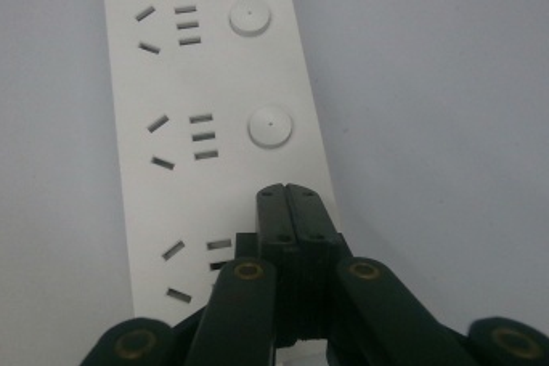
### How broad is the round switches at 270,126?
0.013 m

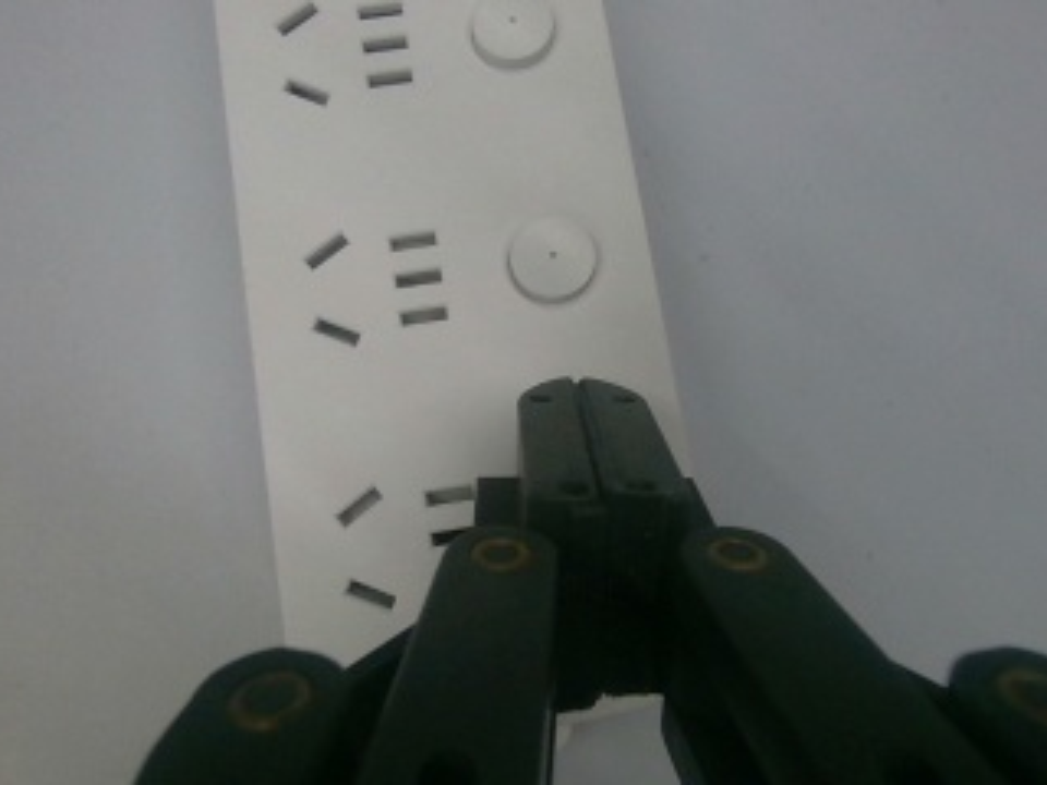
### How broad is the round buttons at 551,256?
0.014 m

